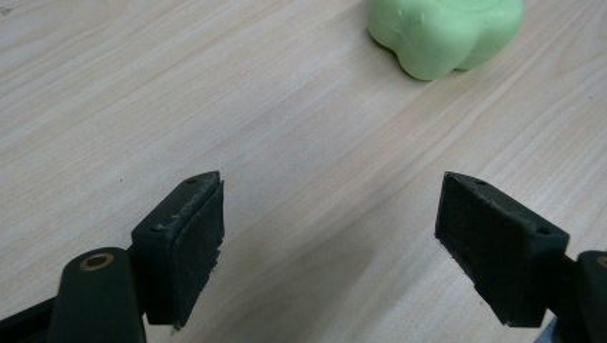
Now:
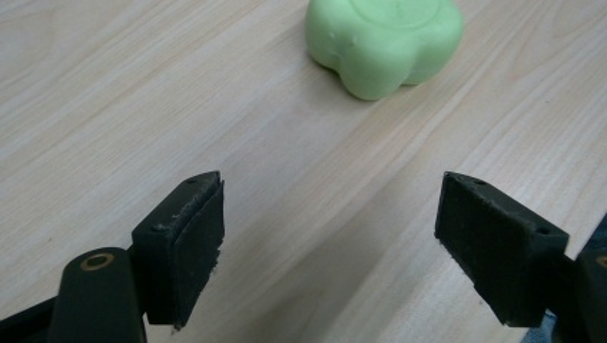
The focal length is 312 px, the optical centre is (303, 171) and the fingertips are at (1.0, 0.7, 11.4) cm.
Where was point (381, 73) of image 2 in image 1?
[443, 51]
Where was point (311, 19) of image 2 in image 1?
out of view
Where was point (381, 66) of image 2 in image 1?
[445, 44]
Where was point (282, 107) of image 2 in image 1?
[340, 80]
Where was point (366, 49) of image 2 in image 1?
[433, 27]
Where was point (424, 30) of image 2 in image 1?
[489, 14]
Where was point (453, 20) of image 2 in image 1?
[516, 7]
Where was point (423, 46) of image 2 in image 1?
[486, 28]
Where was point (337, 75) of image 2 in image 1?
[394, 54]
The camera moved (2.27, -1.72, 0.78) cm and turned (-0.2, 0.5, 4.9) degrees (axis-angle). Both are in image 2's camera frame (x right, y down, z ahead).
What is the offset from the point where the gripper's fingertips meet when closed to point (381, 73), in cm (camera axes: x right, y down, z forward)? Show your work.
In image 1: (443, 51)
Lens distortion: small
Corrected for the turn = (443, 51) rotated by (0.2, -0.5, -4.9) degrees = (429, 39)
Parallax in x = 429 - 381 = 48 px
Pixels from centre = 429 - 303 = 126 px
Depth = (focal length * move right - pixels from centre * move ahead) / parallax = (312 * 2.27 - 126 * 0.78) / 48 = (708.24 - 98.28) / 48 = 609.96 / 48 = 12.7 cm
Right of the camera = (x - centre x) * depth / focal length = (381 - 303) * 12.7 / 312 = 3.2 cm
Down from the camera = (y - centre y) * depth / focal length = (73 - 171) * 12.7 / 312 = -4.0 cm
Offset = (right, down, depth) - fingertips = (3.2, -4.0, 12.7) - (1.0, 0.7, 11.4) = (2.2, -4.7, 1.3) cm
Is that point where the fingertips would close? no
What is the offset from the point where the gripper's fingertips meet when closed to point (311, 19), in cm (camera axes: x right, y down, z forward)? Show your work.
In image 1: out of view, so can't triangulate
Depth ≈ 12.8 cm
Right of the camera = (x - centre x) * depth / focal length = (311 - 303) * 12.8 / 312 = 0.3 cm
Down from the camera = (y - centre y) * depth / focal length = (19 - 171) * 12.8 / 312 = -6.2 cm
Offset = (right, down, depth) - fingertips = (0.3, -6.2, 12.8) - (1.0, 0.7, 11.4) = (-0.7, -6.9, 1.4) cm
Is that point where the fingertips would close? no
